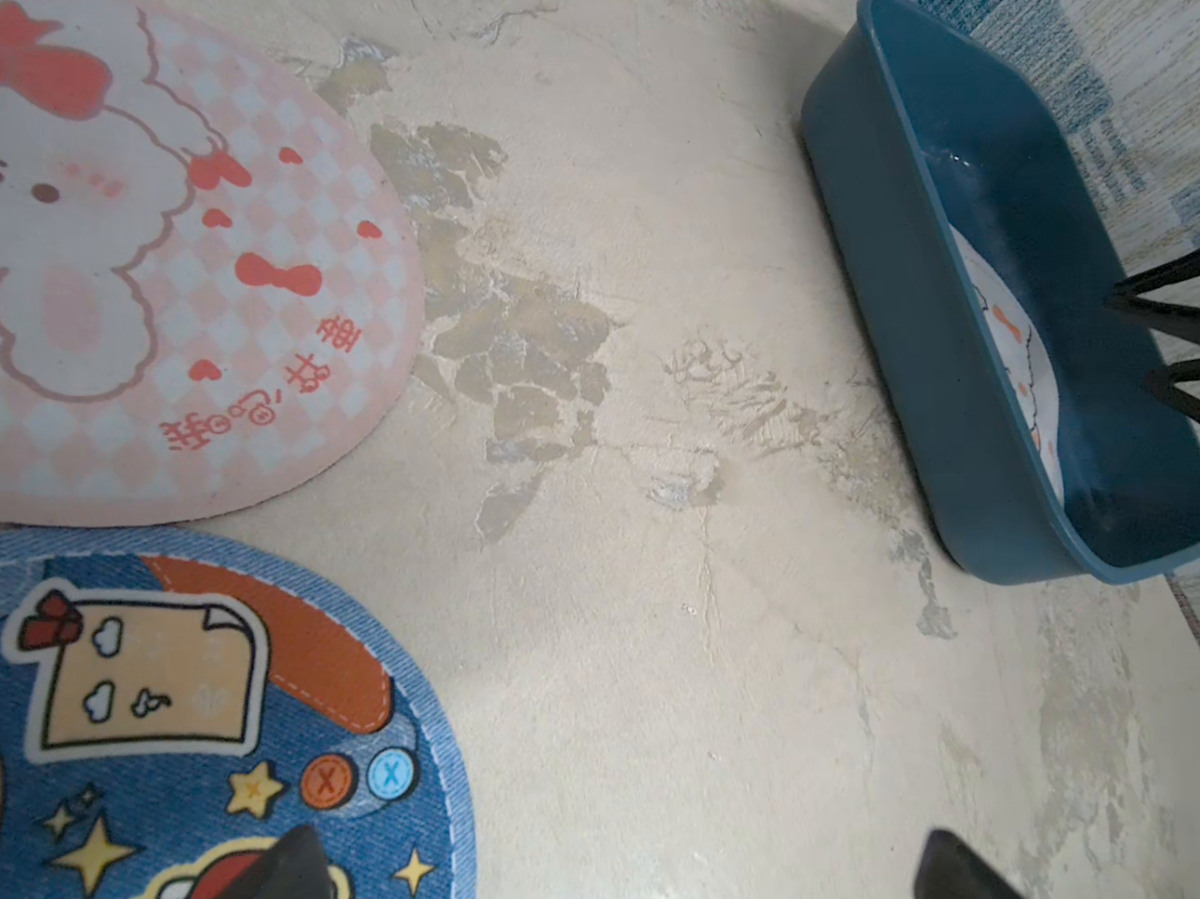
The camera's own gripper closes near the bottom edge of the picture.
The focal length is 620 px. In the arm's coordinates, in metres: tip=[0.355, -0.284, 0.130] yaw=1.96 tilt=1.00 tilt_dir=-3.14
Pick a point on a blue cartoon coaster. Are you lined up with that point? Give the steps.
Blue cartoon coaster: pixel (68, 713)
Where the gripper would land if it went straight down: (452, 841)
Offset right in the picture ≈ -0.094 m
Offset up in the picture ≈ 0.028 m
Picture right, in the arm's axes = (cos(yaw), sin(yaw)) = (cos(1.96), sin(1.96)) = (-0.379, 0.925)
Picture up, in the arm's axes = (-sin(yaw), cos(yaw)) = (-0.925, -0.379)
Move = offset right × picture right + offset up × picture up = -0.094 × (-0.379, 0.925) + 0.028 × (-0.925, -0.379) = (0.010, -0.098) m
Goal = tip + move = (0.355, -0.284) + (0.010, -0.098) = (0.365, -0.382) m
Length of the move = √(0.010² + (-0.098)²) = 0.099 m
Lined up (within 0.02 m)? 0.099 ≥ 0.02, so no
